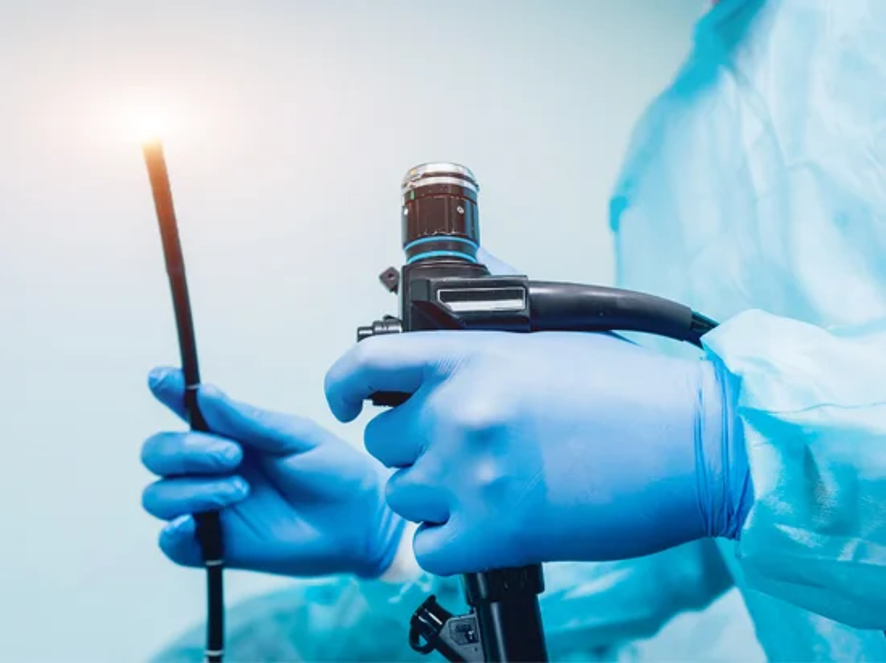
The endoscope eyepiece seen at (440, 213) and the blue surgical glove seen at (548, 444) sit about 10.4cm from each other.
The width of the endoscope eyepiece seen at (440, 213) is 3.1cm.
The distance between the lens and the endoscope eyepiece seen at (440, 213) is 42.5cm.
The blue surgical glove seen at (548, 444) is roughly 9.1cm across.
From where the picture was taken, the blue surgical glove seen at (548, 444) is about 41.2cm away.
